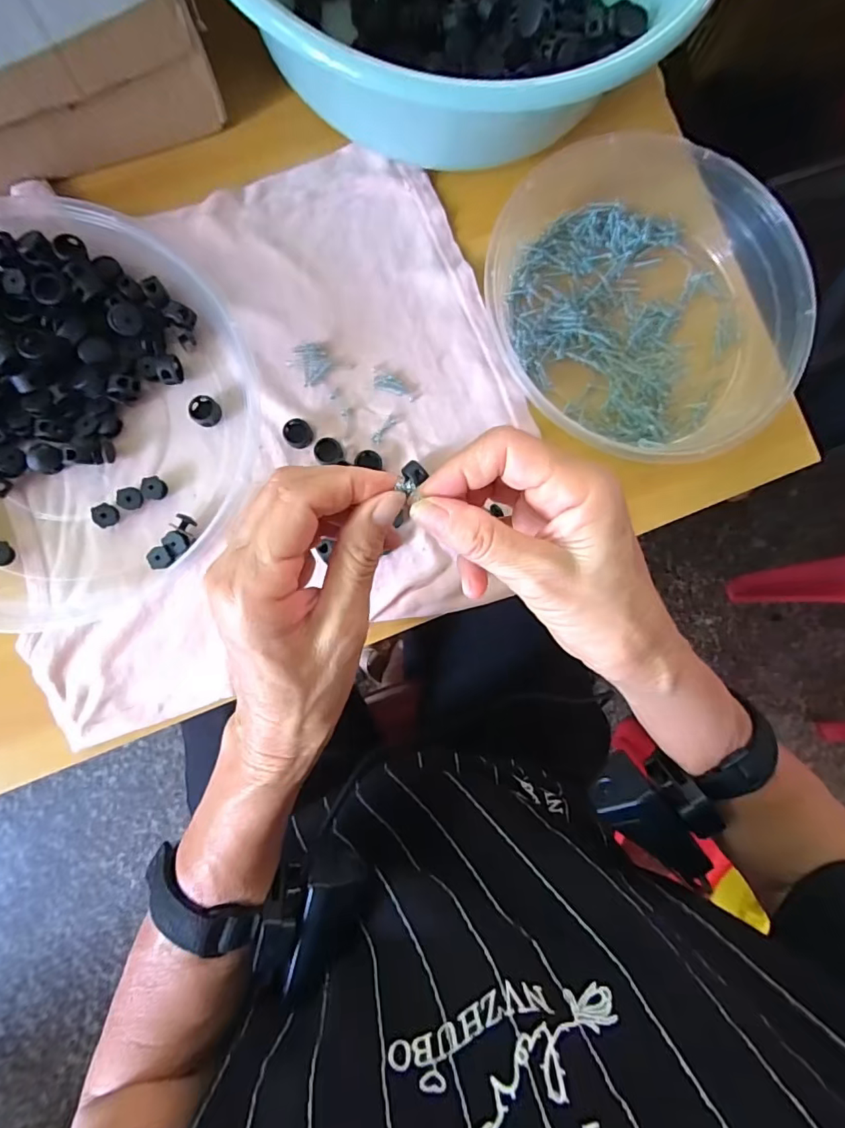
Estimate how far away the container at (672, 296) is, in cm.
33.0
